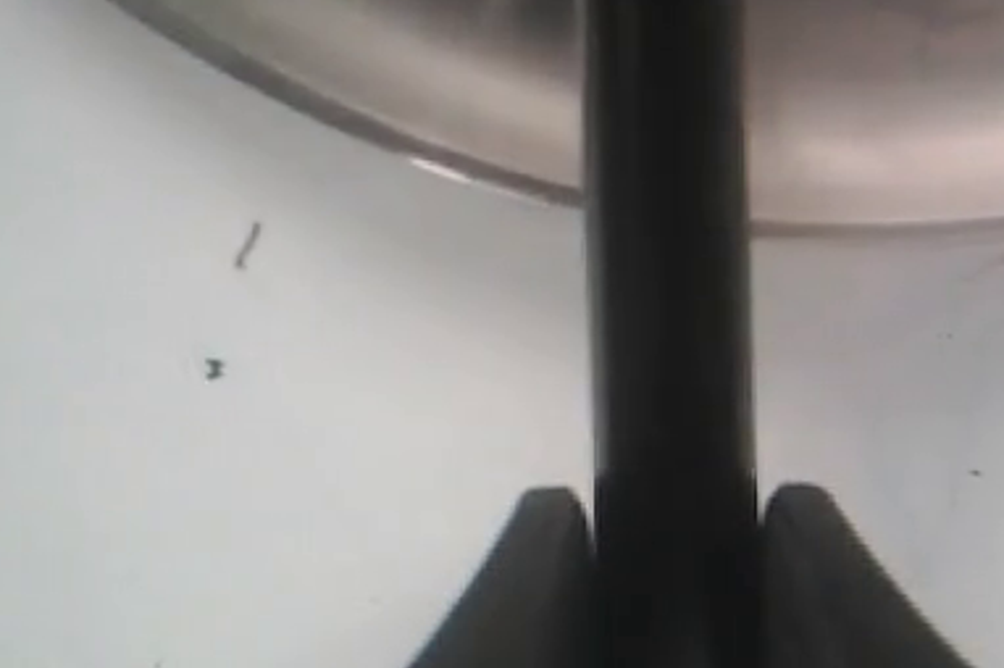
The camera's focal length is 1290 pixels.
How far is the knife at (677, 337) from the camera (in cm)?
11.4
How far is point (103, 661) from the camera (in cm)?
19.2
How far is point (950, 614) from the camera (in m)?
0.193
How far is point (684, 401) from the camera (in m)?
0.111
